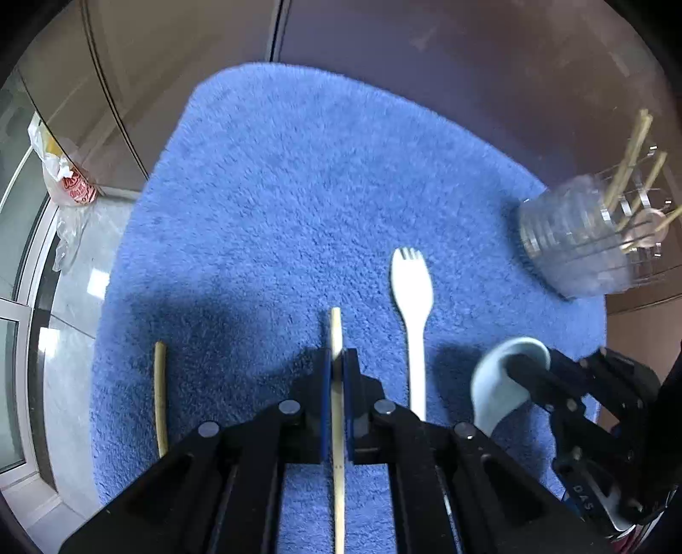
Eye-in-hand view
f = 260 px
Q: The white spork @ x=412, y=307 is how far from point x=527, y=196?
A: Roughly 21.2 centimetres
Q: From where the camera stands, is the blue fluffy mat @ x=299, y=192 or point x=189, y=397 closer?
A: Point x=189, y=397
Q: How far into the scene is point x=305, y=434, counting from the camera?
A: Roughly 6.9 centimetres
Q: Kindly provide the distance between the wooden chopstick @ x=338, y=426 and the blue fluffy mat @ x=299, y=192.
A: Roughly 13.4 centimetres
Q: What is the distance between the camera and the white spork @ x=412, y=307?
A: Roughly 15.0 centimetres
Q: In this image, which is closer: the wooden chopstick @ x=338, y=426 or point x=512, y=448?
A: The wooden chopstick @ x=338, y=426
